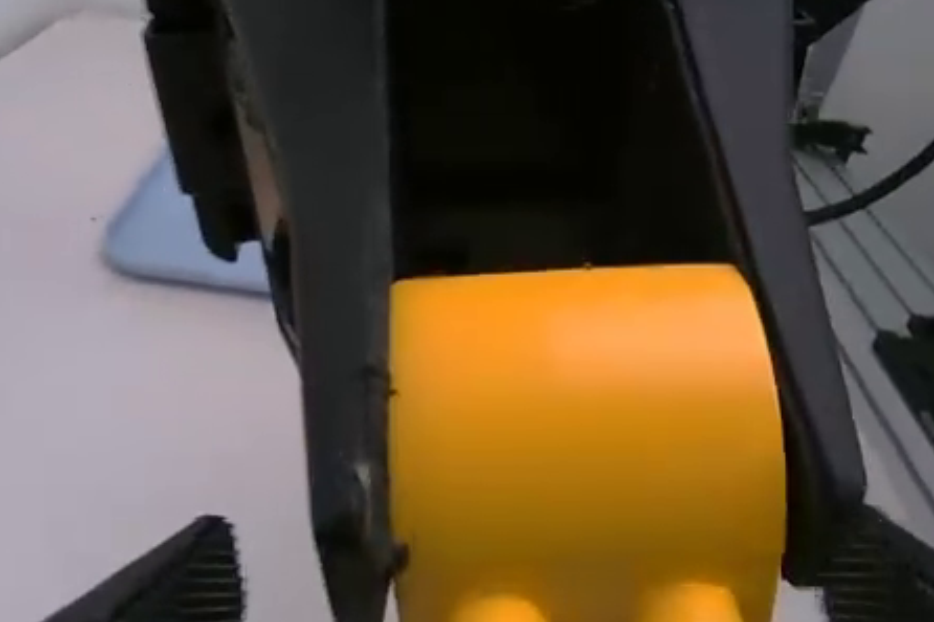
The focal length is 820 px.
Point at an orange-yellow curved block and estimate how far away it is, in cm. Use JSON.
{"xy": [585, 419], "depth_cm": 6.4}
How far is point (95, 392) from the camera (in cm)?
41.0
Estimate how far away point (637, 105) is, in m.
0.111
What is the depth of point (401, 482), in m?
0.064
